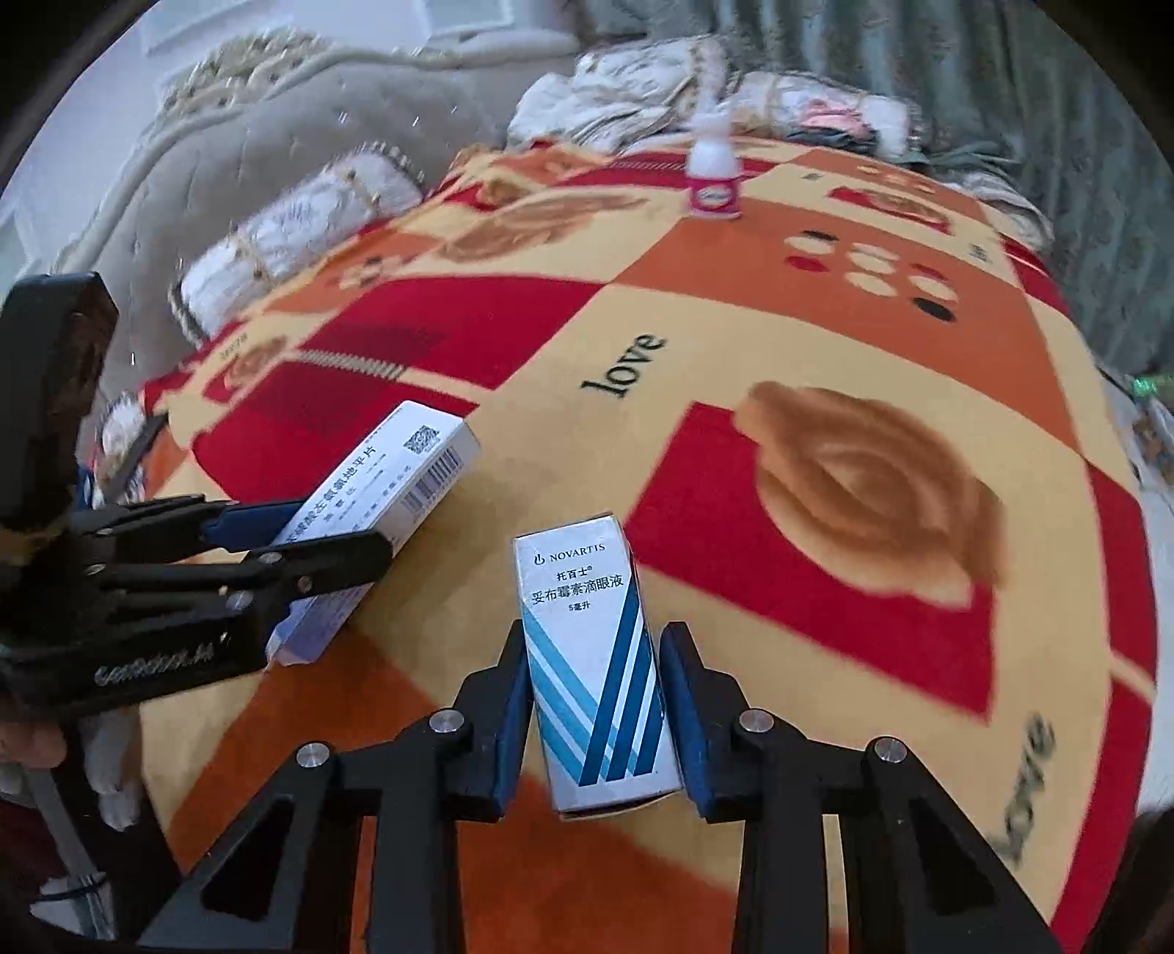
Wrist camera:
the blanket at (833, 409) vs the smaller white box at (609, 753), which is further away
the blanket
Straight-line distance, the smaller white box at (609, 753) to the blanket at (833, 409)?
7.1 inches
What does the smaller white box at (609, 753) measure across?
1.0 inches
